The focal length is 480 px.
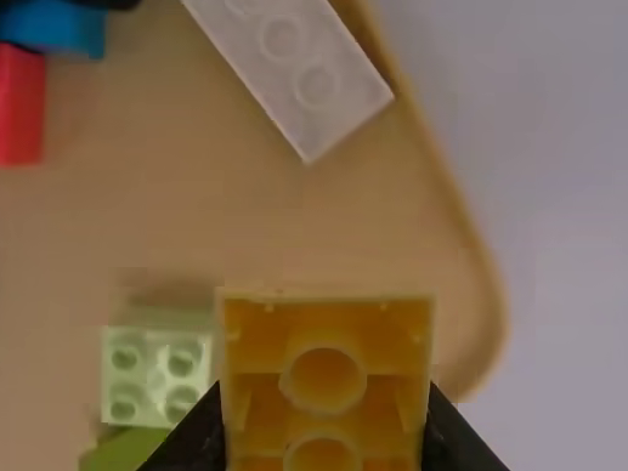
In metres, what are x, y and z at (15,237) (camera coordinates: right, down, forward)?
(-0.096, 0.001, 0.152)

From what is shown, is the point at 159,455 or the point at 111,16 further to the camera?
the point at 111,16

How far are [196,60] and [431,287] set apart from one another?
0.10m

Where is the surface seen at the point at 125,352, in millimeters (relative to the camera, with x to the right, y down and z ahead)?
(-56, 35, 141)

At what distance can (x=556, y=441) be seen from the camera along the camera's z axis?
177 millimetres

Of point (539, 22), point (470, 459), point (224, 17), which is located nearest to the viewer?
point (470, 459)

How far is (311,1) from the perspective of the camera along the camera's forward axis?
129mm

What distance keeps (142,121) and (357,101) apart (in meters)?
0.07

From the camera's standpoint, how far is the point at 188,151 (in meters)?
0.15

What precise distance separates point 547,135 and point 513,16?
0.130 ft

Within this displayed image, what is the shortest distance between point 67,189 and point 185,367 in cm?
6.7

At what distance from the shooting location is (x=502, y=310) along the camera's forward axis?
161 millimetres

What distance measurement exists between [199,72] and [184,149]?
24 mm

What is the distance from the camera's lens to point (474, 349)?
16.6 cm

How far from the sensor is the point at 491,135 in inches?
6.11

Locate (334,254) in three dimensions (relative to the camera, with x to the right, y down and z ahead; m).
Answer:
(0.007, 0.006, 0.157)

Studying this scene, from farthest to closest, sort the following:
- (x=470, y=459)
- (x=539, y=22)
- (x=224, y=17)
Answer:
(x=539, y=22), (x=224, y=17), (x=470, y=459)

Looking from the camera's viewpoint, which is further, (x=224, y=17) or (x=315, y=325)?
(x=224, y=17)

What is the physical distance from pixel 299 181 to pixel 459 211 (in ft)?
0.17

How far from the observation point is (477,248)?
15.7 centimetres

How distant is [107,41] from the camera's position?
0.464 ft

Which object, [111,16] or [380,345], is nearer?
[380,345]

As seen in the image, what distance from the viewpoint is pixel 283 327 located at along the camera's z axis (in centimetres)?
6.9
